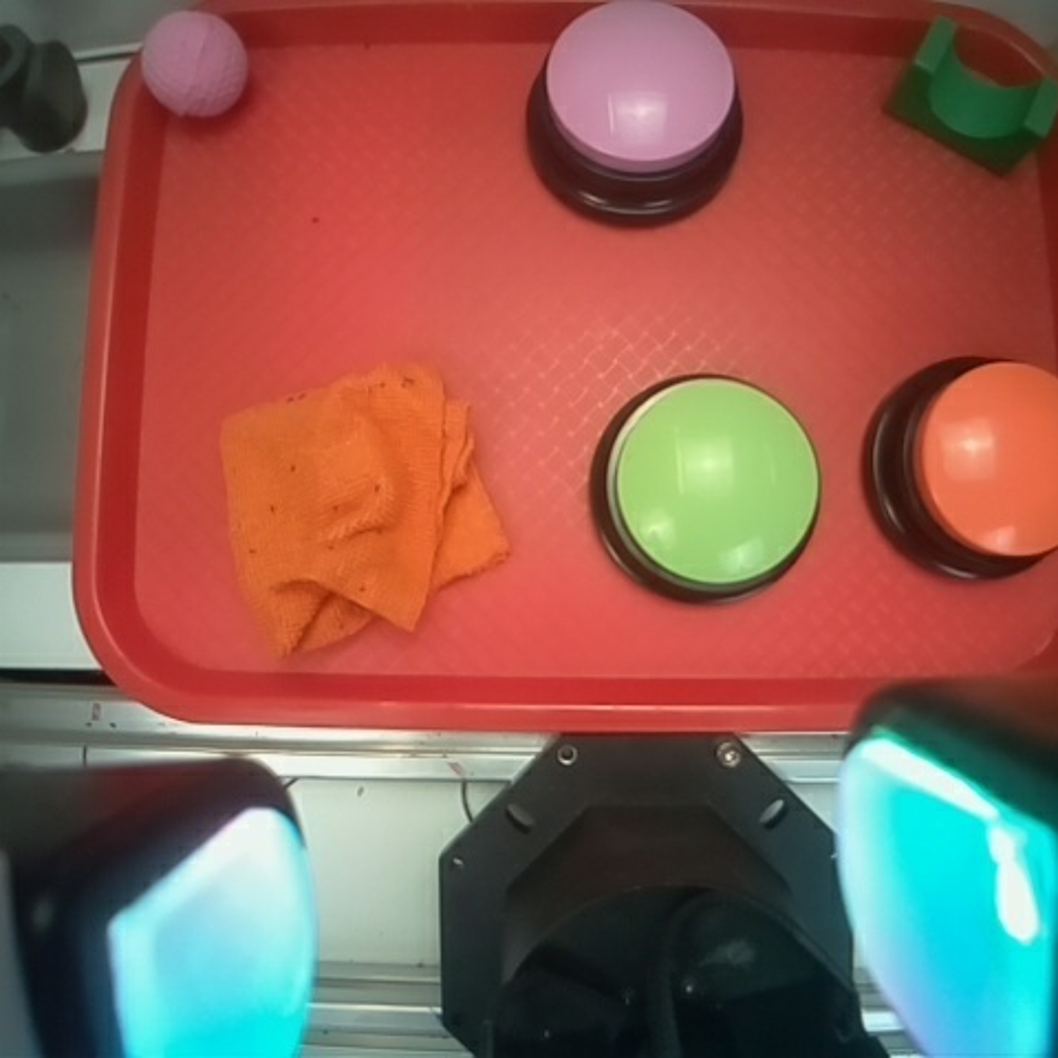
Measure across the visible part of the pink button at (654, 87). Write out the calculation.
True size: about 6.9 cm
Endpoints: (547, 87), (735, 87)
Apparent size = 735 - 547 = 188 px
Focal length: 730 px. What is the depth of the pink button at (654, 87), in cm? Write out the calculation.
Depth = focal length * true size / apparent size = 730 * 6.9 / 188 = 26.8 cm
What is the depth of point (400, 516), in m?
0.267
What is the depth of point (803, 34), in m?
0.290
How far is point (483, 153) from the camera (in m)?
0.292
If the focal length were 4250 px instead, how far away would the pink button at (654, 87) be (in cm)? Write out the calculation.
Depth = focal length * true size / apparent size = 4250 * 6.9 / 188 = 156.0 cm
